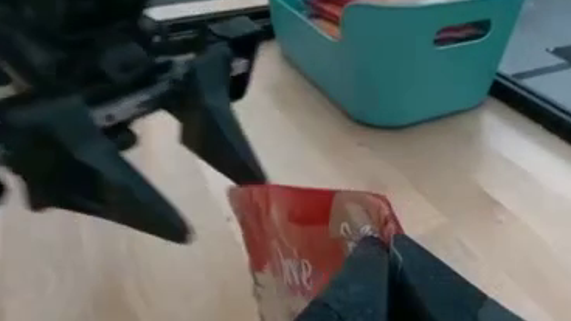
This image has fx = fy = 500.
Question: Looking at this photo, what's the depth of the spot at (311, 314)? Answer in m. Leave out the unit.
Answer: 0.068

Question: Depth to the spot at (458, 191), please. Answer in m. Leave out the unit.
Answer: 0.373

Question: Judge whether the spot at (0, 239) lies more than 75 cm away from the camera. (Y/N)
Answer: N

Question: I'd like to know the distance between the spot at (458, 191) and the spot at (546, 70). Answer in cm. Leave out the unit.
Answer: 249.1

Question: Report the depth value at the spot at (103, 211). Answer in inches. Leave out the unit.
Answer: 9.2

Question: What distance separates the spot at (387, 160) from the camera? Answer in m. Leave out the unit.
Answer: 0.409

